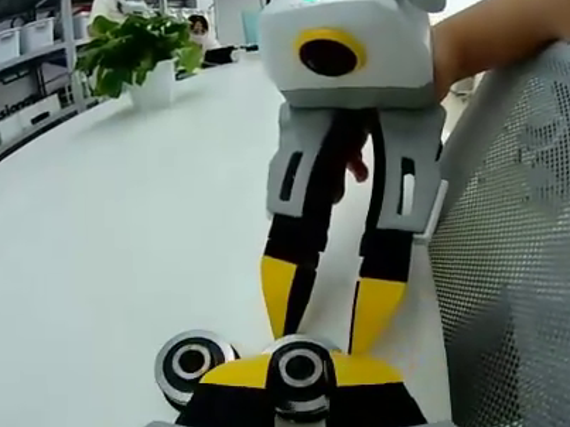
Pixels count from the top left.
How far from the surface at (358, 12) is the surface at (392, 71)?
Options: 6.4 cm | 13.3 cm | 27.8 cm | 3.1 cm
Answer: 3.1 cm
How far back from the lens is the surface at (392, 71)?
Options: 10.4 cm | 5.1 cm
Answer: 10.4 cm
distance camera the surface at (105, 300)
Options: 18.4 cm | 29.6 cm
Answer: 18.4 cm
The surface at (293, 338) — depth?
Options: 13.6 cm | 6.4 cm | 3.0 cm
Answer: 13.6 cm
How far off is the surface at (358, 12) from whoever took this picture?
Options: 4.2 cm | 8.2 cm | 1.1 cm | 2.1 cm
Answer: 8.2 cm
What depth does the camera see the surface at (367, 201) at?
Options: 13.3 cm | 52.9 cm | 26.6 cm
Answer: 26.6 cm
